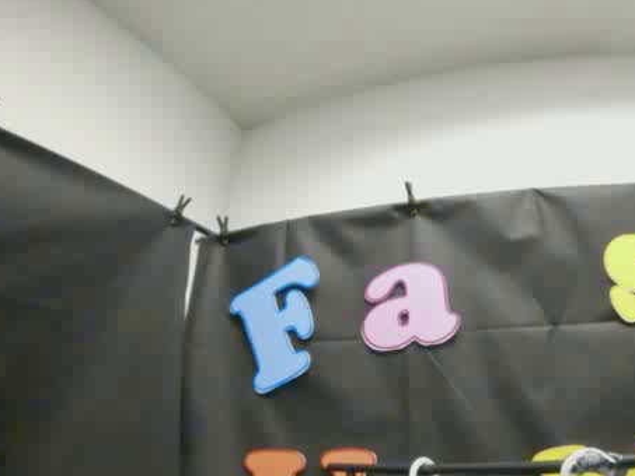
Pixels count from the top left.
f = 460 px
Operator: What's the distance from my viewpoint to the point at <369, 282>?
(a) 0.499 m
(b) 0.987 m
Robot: (b)
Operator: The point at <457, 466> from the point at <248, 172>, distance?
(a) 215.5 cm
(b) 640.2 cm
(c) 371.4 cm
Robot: (a)
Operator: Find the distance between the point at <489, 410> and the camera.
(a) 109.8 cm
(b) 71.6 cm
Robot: (b)
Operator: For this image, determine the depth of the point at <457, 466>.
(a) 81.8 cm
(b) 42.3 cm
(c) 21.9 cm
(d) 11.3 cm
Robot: (b)
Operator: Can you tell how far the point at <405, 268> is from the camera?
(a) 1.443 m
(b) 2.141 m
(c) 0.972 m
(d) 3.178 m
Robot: (c)
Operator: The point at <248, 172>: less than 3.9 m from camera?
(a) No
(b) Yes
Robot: (b)
